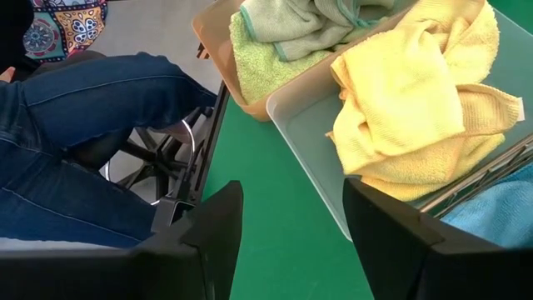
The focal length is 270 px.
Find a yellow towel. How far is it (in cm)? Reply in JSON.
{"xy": [422, 121], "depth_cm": 22.6}
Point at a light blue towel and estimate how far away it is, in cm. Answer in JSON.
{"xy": [495, 216], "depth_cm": 19.3}
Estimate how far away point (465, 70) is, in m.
0.241
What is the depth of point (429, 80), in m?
0.228
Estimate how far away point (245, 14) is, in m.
0.331
